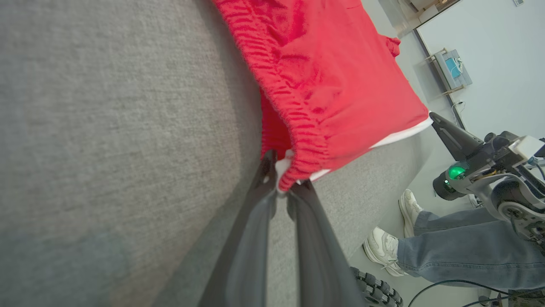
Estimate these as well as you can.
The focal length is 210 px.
Q1. the point at column 333, row 54 or the point at column 218, row 106 nearer to camera
A1. It's the point at column 218, row 106.

Q2. the point at column 471, row 147 or the point at column 76, row 52 nearer to camera
A2. It's the point at column 76, row 52.

Q3. the point at column 432, row 233 or the point at column 423, row 178 nearer to camera
A3. It's the point at column 432, row 233.

